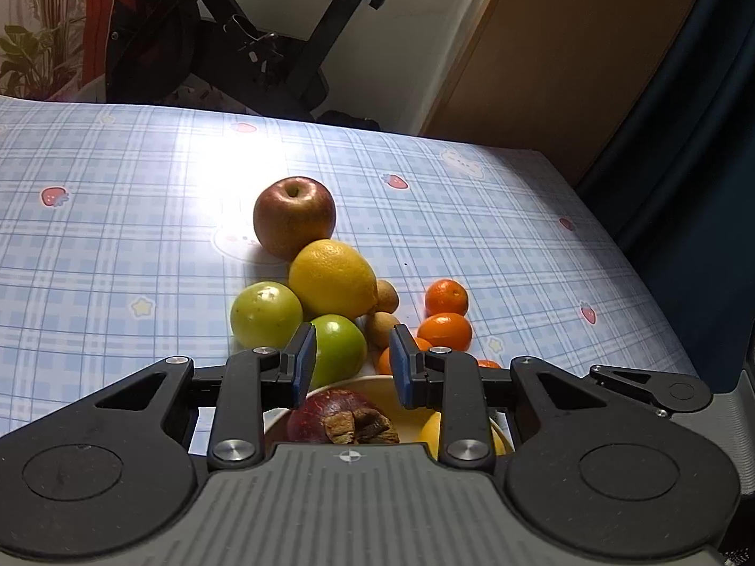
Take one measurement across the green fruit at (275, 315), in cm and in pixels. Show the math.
Physical size: about 4.6 cm
Edges: (230, 315), (302, 315)
Size in the image = 302 - 230 = 72 px
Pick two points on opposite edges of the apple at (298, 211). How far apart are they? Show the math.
Physical size: about 6.4 cm
Edges: (257, 237), (330, 193)
Size in the image = sqrt((330 - 257)^2 + (237 - 193)^2) = 85 px
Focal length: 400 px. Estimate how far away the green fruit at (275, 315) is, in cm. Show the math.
Depth = focal length * physical size / size in the image = 400 * 4.6 / 72 = 25.6 cm
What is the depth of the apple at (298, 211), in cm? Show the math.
Depth = focal length * physical size / size in the image = 400 * 6.4 / 85 = 30.1 cm
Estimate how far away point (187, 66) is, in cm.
99.2
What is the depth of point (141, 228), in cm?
29.1
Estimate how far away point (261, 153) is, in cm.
40.3
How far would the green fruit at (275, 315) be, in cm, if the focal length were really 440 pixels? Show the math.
Depth = focal length * physical size / size in the image = 440 * 4.6 / 72 = 28.1 cm
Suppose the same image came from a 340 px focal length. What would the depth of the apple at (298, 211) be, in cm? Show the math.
Depth = focal length * physical size / size in the image = 340 * 6.4 / 85 = 25.6 cm
